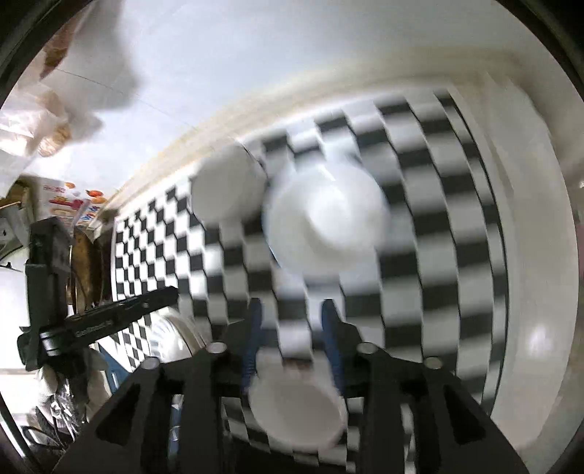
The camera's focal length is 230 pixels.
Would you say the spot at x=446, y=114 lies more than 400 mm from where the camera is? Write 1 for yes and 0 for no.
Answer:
0
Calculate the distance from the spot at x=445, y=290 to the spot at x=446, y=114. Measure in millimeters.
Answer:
~214 mm
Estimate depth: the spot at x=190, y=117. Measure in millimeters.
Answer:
~299 mm
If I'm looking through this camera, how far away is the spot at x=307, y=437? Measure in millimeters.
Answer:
~213 mm
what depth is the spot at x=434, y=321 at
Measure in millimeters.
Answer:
~195 mm
